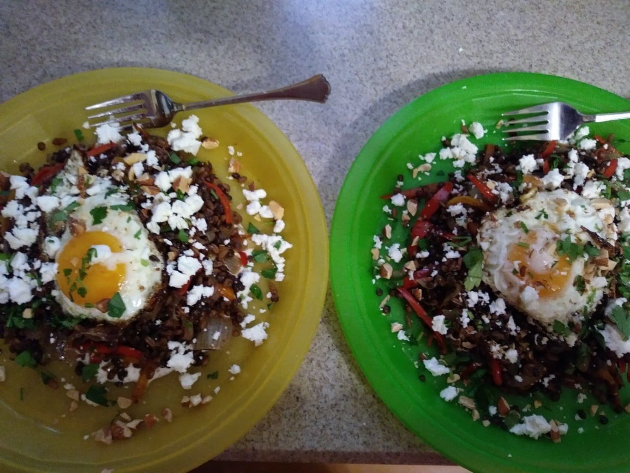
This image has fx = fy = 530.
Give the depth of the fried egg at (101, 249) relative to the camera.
roughly 35.6 cm

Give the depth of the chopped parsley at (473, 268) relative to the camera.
roughly 38.1 cm

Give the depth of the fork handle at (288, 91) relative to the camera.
roughly 38.2 cm

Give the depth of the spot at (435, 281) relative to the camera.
roughly 38.8 cm

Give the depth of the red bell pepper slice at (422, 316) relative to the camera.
roughly 39.2 cm

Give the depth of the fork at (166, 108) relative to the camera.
roughly 39.4 cm

